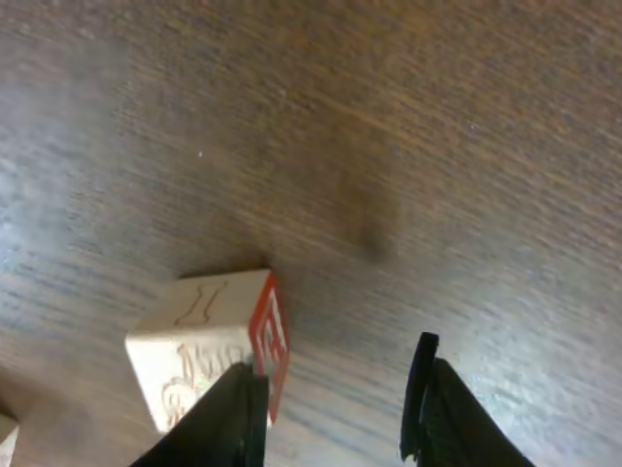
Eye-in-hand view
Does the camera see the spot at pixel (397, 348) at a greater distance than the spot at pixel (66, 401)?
No.
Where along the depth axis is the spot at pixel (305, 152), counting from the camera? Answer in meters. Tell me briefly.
Approximately 0.107m.
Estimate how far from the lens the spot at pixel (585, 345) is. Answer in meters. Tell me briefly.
Its depth is about 0.120m.
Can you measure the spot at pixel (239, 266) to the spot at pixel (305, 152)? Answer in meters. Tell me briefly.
Roughly 0.038m.
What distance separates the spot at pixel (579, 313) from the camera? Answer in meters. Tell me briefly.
It's roughly 0.116m from the lens.
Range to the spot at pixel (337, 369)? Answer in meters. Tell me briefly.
Depth: 0.131m.
